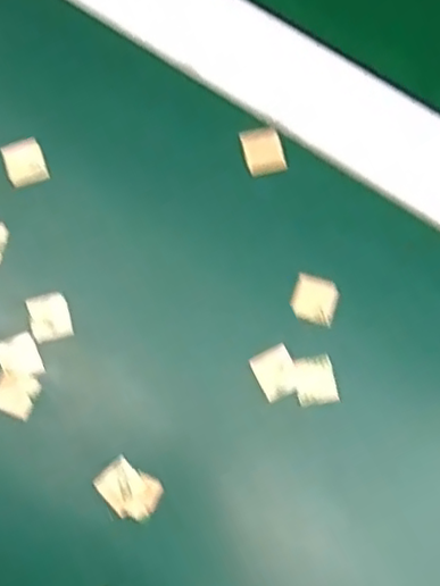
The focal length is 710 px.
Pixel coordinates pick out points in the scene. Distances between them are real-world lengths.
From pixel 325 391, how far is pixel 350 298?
78mm

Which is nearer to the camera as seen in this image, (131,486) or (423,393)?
(131,486)

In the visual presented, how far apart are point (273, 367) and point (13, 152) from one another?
0.139 metres

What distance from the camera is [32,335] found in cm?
27.9

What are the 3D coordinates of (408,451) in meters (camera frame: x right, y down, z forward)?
(0.093, 0.079, 0.357)

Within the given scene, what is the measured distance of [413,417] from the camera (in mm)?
355

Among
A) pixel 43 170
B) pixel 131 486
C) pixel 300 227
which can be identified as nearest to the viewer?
pixel 131 486

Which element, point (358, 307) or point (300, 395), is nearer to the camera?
point (300, 395)

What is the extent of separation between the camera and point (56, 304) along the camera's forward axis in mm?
282

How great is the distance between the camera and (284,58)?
0.310 metres

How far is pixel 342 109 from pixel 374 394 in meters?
0.140

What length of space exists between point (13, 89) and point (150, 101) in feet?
0.197

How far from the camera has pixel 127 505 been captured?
26.4cm

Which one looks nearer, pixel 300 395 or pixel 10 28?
pixel 300 395

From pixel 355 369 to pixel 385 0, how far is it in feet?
0.616

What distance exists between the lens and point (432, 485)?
353 millimetres

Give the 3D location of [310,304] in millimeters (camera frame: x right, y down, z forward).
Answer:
(36, 5, 287)

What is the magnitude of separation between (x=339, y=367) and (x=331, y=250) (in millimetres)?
62

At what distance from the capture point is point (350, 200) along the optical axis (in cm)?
32.5

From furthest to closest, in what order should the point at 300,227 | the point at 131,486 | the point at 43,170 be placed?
the point at 300,227 → the point at 43,170 → the point at 131,486

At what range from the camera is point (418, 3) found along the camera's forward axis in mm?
372

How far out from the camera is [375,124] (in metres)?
0.303

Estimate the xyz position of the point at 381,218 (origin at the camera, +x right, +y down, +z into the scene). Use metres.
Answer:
(0.072, -0.033, 0.326)
